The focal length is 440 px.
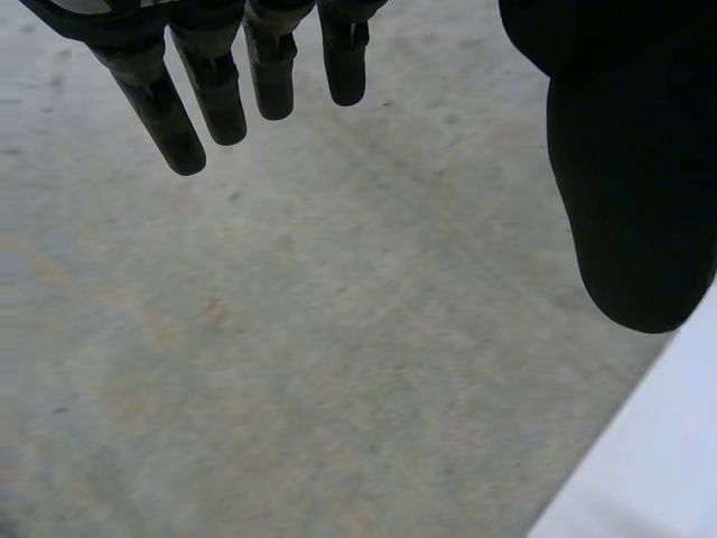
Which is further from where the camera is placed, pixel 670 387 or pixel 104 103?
pixel 104 103

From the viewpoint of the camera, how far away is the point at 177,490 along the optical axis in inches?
18.65

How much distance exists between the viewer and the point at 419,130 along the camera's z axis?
1.759 ft

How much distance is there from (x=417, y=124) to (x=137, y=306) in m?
0.40

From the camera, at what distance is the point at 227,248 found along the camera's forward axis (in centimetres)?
51.6

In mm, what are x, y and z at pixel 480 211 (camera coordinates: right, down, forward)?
(142, -72, 517)

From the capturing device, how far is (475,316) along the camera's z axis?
49.7 centimetres

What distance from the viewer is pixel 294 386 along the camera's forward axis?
0.49m

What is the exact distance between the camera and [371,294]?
1.652 feet

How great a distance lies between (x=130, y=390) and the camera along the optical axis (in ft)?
1.61

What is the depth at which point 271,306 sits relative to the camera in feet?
1.65

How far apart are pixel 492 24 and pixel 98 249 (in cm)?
56.3

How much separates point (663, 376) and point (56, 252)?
691mm

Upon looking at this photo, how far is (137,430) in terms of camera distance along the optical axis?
485 mm

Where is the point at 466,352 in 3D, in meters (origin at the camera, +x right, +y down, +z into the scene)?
(0.119, 0.089, 0.490)

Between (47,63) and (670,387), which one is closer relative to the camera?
(670,387)

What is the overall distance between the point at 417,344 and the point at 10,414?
1.526ft

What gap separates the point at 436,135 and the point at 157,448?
484 mm

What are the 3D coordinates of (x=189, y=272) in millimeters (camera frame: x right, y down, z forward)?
(-198, 0, 512)

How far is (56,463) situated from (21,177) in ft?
1.12
